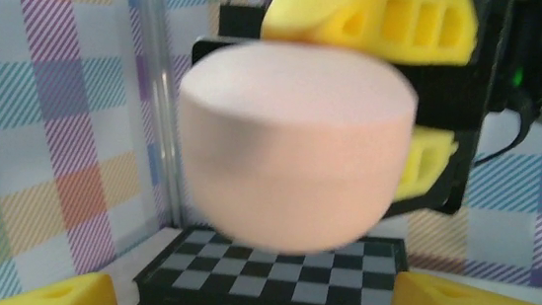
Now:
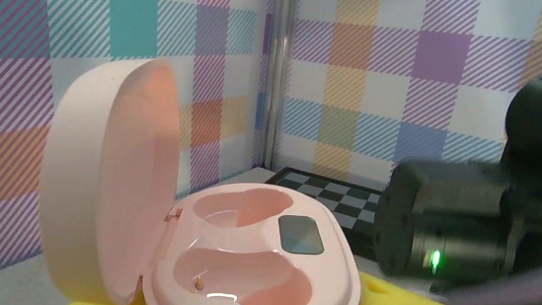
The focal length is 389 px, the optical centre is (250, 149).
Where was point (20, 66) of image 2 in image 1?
out of view
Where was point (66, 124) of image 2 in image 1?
moved
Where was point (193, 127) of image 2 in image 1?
[62, 206]
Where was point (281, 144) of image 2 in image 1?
[188, 195]
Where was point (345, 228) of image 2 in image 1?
[251, 298]
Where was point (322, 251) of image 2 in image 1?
moved
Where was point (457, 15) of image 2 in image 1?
hidden
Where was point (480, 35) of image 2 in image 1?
hidden
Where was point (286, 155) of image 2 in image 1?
[196, 206]
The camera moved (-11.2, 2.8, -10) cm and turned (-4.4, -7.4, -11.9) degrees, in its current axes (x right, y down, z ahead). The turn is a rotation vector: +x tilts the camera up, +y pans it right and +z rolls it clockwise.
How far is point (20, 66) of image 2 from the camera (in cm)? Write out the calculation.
Match in image 1: out of view, so can't triangulate
Depth by eye ≈ 46.5 cm
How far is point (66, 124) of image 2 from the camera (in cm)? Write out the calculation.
Match in image 1: it moved, so can't triangulate
Depth by eye ≈ 5.2 cm
